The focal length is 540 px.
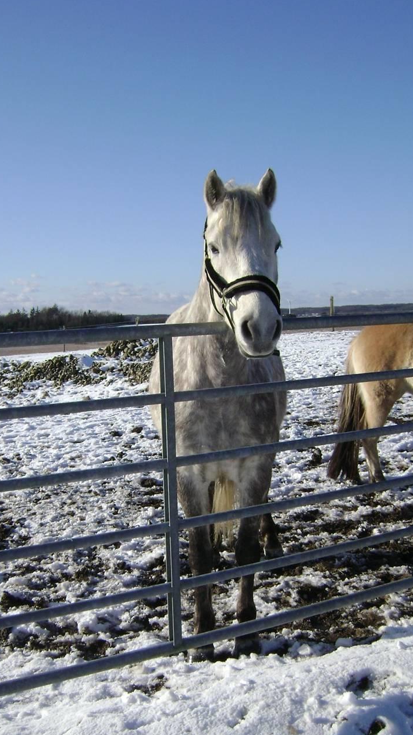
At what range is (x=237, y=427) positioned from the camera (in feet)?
9.14

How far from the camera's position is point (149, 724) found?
1.89 m

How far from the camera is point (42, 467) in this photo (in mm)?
6183

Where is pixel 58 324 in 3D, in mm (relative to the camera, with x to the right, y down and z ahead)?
(-7470, -2191, 27142)

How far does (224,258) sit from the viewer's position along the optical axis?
2362mm

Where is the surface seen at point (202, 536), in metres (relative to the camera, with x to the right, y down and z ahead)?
(-0.02, 0.92, 2.94)

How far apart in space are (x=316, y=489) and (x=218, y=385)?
275 cm

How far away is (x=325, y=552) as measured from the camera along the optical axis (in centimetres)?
249

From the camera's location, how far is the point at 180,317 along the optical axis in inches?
143

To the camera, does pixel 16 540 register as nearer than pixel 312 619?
No

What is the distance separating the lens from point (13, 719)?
6.97 feet

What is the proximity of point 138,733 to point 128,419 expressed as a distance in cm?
638

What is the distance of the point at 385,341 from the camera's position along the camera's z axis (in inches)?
220

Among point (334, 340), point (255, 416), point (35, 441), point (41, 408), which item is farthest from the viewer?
point (334, 340)

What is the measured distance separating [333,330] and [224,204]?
790 inches

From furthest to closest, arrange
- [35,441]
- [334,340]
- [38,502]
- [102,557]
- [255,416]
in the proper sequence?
[334,340], [35,441], [38,502], [102,557], [255,416]

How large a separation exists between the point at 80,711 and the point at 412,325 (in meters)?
4.52

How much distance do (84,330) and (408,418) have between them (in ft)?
21.9

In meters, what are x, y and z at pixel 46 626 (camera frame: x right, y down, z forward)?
(-0.93, 1.50, 3.14)

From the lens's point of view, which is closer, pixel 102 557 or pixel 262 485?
pixel 262 485

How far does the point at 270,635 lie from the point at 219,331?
68.7 inches

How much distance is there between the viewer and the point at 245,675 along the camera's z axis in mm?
2286

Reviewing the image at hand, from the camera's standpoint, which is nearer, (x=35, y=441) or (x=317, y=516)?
(x=317, y=516)
